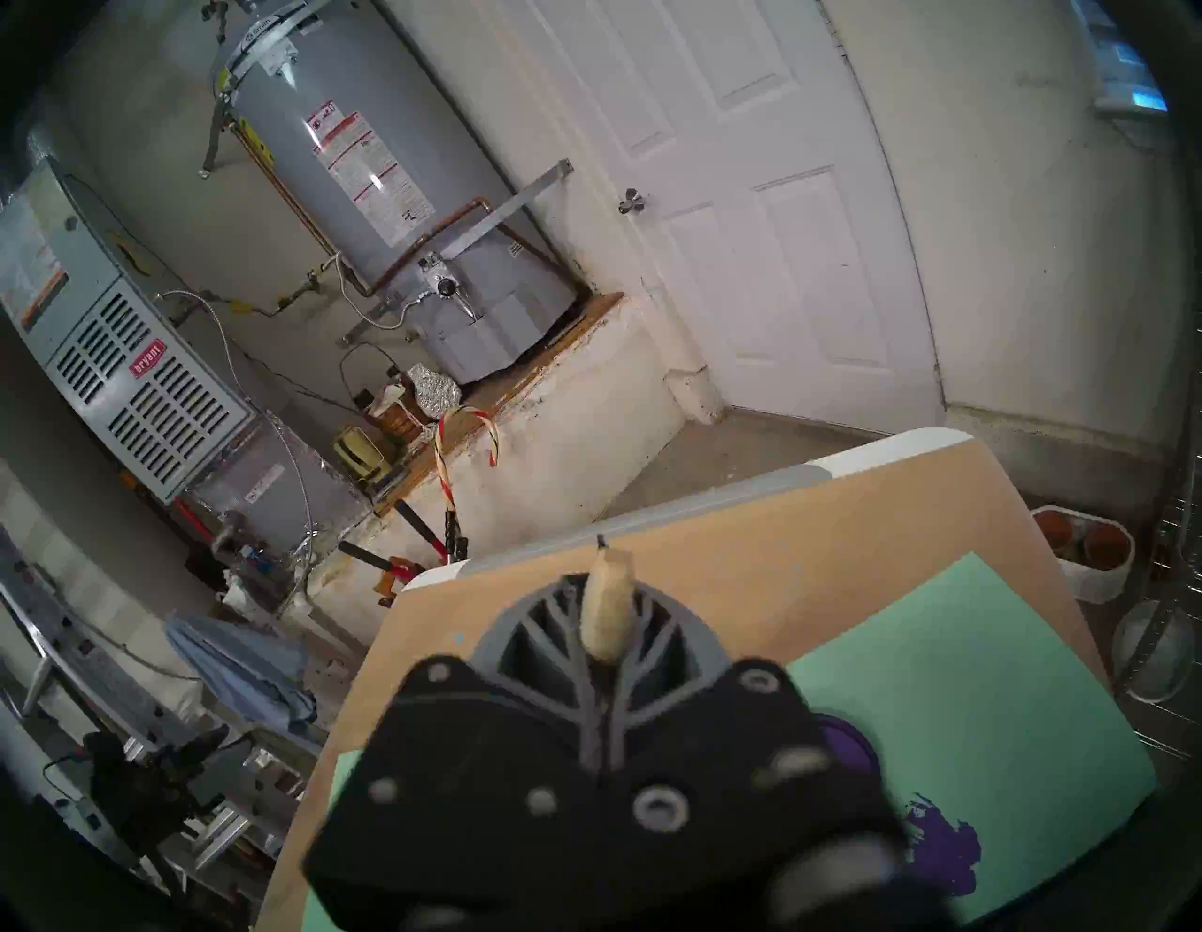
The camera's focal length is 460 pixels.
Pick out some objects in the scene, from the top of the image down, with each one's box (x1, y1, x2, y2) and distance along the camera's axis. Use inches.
white door: [505, 0, 942, 432], 40.7 in
gray water heater: [213, 0, 576, 383], 46.0 in
blue cloth: [165, 612, 316, 731], 37.9 in
purple paint lid: [815, 713, 881, 775], 8.4 in

